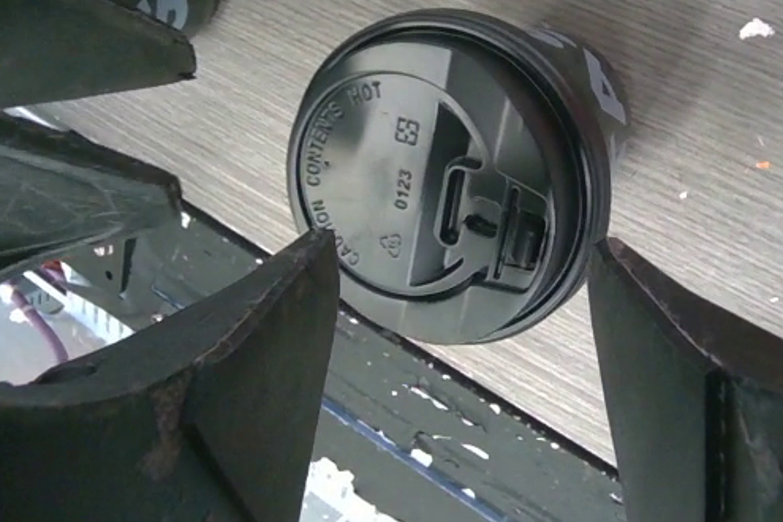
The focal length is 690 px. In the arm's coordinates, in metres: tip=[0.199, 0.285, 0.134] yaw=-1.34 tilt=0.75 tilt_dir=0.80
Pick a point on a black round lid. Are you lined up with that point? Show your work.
Black round lid: at (431, 157)
Spot straight below the gripper: (488, 230)
Error right in the picture ≈ -0.016 m
Error up in the picture ≈ 0.015 m
Picture right, in the arm's axes = (cos(yaw), sin(yaw)) = (cos(-1.34), sin(-1.34)) = (0.229, -0.973)
Picture up, in the arm's axes = (-sin(yaw), cos(yaw)) = (0.973, 0.229)
Move = error right * picture right + error up * picture up = -0.016 * (0.229, -0.973) + 0.015 * (0.973, 0.229) = (0.011, 0.019) m
Goal = tip + move = (0.199, 0.285) + (0.011, 0.019) = (0.210, 0.304) m
Length of the move = sqrt(0.011^2 + 0.019^2) = 0.022 m
Lined up (within 0.02 m)? 0.022 >= 0.02, so no
